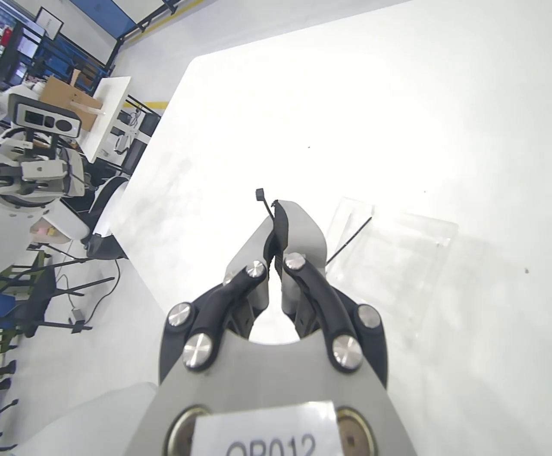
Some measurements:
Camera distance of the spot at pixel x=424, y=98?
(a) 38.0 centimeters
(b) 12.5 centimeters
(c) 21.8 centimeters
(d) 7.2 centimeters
c
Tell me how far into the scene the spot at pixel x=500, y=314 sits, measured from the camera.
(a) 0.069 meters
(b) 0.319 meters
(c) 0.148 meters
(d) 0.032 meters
c
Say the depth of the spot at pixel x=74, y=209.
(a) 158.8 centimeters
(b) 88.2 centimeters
a
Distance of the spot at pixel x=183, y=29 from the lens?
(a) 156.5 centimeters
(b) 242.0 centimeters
b
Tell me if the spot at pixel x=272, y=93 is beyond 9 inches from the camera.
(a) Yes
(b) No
a
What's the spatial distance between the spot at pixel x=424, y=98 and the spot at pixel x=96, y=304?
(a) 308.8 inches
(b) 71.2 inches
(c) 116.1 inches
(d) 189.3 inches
c
